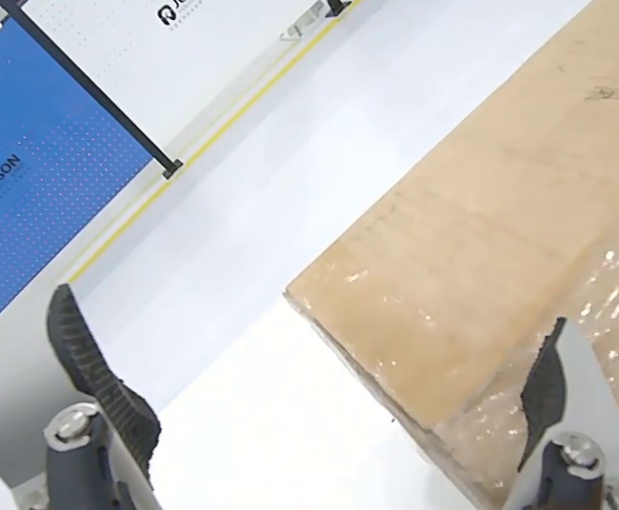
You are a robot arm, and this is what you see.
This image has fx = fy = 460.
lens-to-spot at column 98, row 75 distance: 2.49 meters
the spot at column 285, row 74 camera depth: 2.86 meters
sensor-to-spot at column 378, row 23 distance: 2.59 meters
